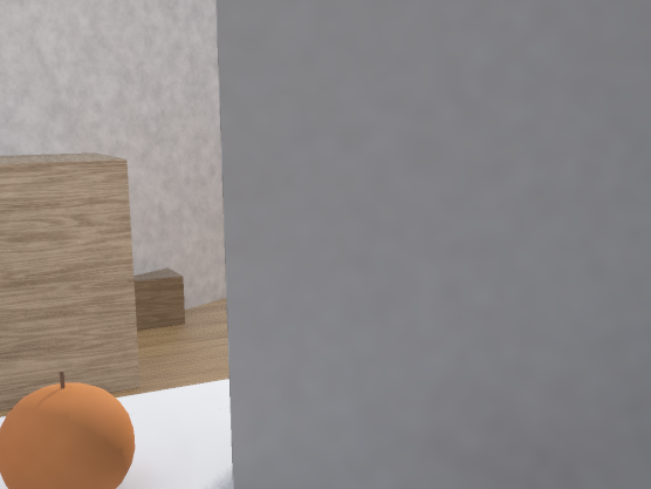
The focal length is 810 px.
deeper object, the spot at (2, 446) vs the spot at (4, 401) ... spot at (4, 401)
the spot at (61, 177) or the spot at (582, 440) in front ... spot at (582, 440)
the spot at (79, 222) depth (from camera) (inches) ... 103
